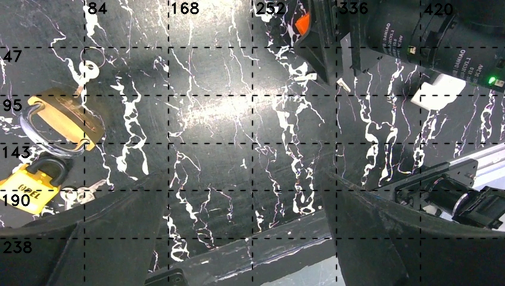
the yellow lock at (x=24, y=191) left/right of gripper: left
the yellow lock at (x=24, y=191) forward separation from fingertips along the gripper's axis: 5.4 cm
